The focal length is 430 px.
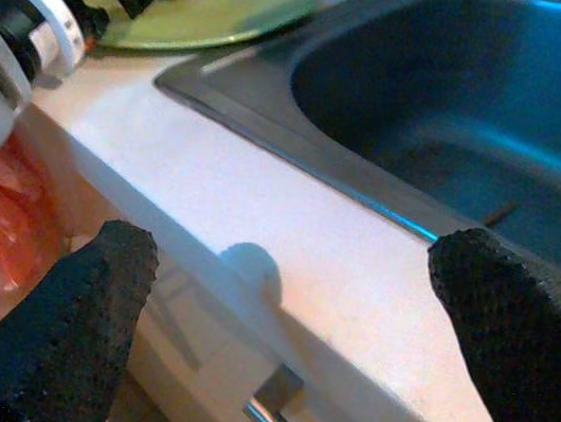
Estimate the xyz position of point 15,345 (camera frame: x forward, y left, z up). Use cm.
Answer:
(5.8, 3.7, -1.9)

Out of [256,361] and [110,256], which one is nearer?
[110,256]

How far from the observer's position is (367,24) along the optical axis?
1.217 feet

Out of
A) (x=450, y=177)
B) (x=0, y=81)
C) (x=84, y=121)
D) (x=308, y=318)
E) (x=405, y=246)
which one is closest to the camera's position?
(x=308, y=318)

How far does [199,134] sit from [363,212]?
101 mm

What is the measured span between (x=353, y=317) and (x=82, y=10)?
0.231 m

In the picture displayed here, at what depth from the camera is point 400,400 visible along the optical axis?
132 millimetres

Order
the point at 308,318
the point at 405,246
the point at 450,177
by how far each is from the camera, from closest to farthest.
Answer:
the point at 308,318 → the point at 405,246 → the point at 450,177

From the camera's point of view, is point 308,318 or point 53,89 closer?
point 308,318

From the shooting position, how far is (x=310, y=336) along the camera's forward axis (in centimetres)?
15.2

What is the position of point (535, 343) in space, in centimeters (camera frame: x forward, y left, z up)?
(7.0, -4.1, -2.1)

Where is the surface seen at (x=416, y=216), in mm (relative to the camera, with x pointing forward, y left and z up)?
(188, -59, -2)

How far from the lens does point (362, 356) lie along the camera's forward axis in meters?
0.142

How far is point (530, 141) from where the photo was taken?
48.2 centimetres

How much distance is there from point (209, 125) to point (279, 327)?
124 millimetres

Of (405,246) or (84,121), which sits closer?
(405,246)

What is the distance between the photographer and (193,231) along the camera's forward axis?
0.594 feet

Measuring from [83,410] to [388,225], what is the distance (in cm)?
14.4

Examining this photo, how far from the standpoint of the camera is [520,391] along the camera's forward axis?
7.3 centimetres

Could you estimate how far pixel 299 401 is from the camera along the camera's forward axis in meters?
0.196

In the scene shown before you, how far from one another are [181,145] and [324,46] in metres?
0.171

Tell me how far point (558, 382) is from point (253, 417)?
17.1cm

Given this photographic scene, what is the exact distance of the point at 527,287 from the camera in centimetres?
7.2
